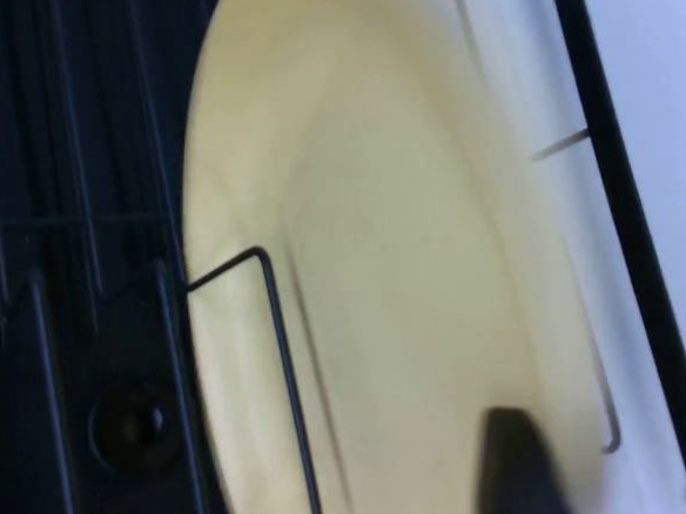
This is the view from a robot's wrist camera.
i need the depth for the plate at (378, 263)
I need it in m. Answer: 0.202 meters
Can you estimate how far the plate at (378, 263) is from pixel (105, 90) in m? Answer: 0.158 meters
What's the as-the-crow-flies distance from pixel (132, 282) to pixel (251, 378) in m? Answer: 0.062 meters
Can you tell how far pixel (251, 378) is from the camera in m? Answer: 0.261 meters
